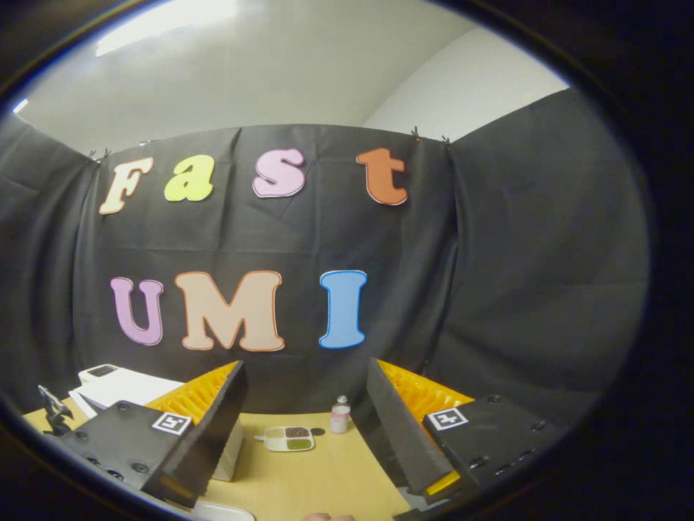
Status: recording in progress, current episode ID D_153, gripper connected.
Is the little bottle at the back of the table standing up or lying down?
Standing upright
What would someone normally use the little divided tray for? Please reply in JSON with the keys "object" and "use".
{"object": "divided tray", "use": "holding small portions of different things separately"}
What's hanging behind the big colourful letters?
A black cloth curtain
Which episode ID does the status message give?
The status message gives the episode ID as D_153.
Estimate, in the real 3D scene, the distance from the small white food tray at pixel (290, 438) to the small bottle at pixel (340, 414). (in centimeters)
They're about 19.3 centimeters apart.
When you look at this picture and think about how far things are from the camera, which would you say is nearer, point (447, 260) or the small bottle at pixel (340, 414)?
The small bottle at pixel (340, 414) is nearer the lens.
